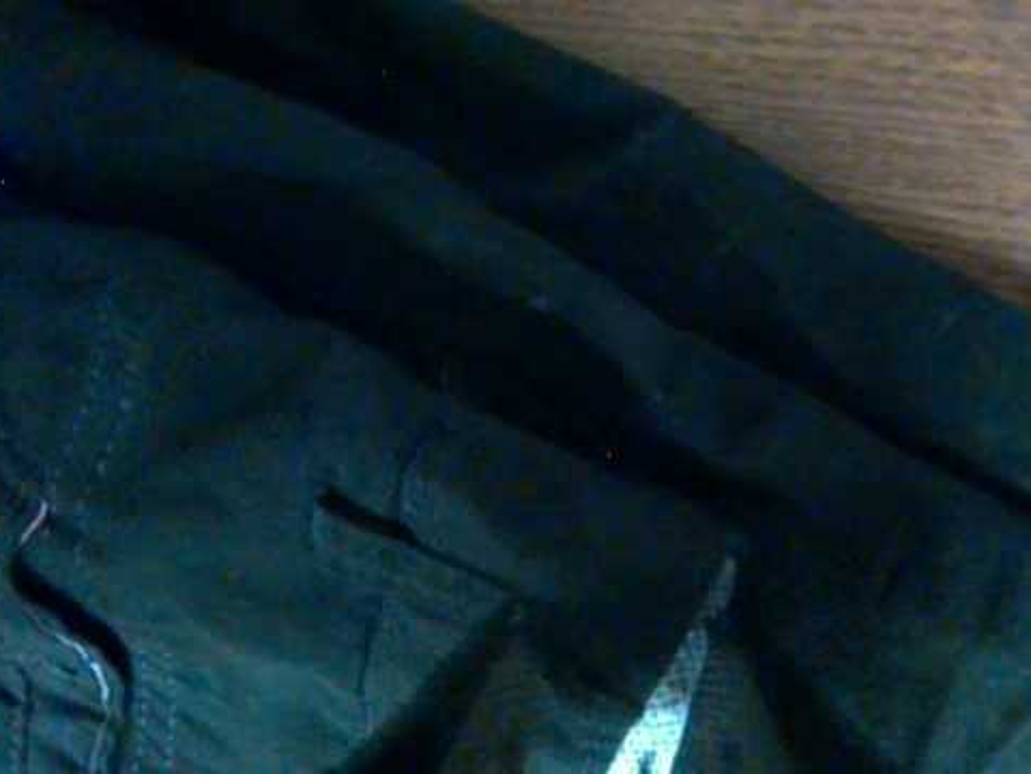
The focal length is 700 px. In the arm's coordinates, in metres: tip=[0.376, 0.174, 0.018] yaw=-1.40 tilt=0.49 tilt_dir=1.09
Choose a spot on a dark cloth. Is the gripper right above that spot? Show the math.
Dark cloth: at (424, 355)
Going straight down, the gripper lands at: (677, 569)
Gap right in the picture ≈ -0.054 m
Gap up in the picture ≈ 0.035 m
Picture right, in the arm's axes = (cos(yaw), sin(yaw)) = (cos(-1.40), sin(-1.40)) = (0.170, -0.985)
Picture up, in the arm's axes = (-sin(yaw), cos(yaw)) = (0.985, 0.170)
Move = gap right * picture right + gap up * picture up = -0.054 * (0.170, -0.985) + 0.035 * (0.985, 0.170) = (0.025, 0.059) m
New position = tip + move = (0.376, 0.174) + (0.025, 0.059) = (0.401, 0.233) m
Length of the move = sqrt(0.025^2 + 0.059^2) = 0.064 m
Lined up (within 0.02 m)? 0.064 >= 0.02, so no
